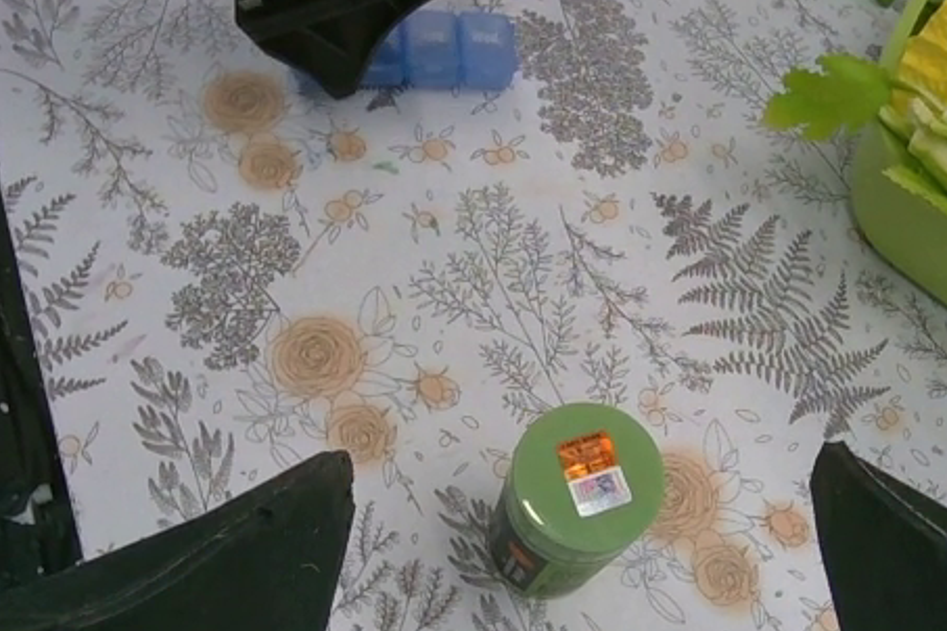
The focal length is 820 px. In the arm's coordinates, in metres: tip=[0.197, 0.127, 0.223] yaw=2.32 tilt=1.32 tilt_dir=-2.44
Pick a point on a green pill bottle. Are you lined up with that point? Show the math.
Green pill bottle: at (582, 494)
Where the gripper would land, going straight down: (488, 628)
Offset right in the image ≈ 0.019 m
Offset up in the image ≈ 0.028 m
Image right, in the arm's axes = (cos(yaw), sin(yaw)) = (cos(2.32), sin(2.32)) = (-0.681, 0.732)
Image up, in the arm's axes = (-sin(yaw), cos(yaw)) = (-0.732, -0.681)
Move = offset right × image right + offset up × image up = 0.019 × (-0.681, 0.732) + 0.028 × (-0.732, -0.681) = (-0.033, -0.005) m
Target = tip + move = (0.197, 0.127) + (-0.033, -0.005) = (0.164, 0.122) m
Distance to move = √((-0.033)² + (-0.005)²) = 0.033 m
Lined up (within 0.02 m)? 0.033 ≥ 0.02, so no
